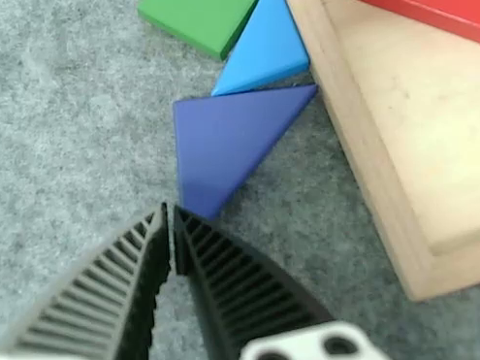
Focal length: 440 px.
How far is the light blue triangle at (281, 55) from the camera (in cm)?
14.7
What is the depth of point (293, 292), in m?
0.088
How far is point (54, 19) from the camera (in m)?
0.167
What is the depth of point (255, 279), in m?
0.094
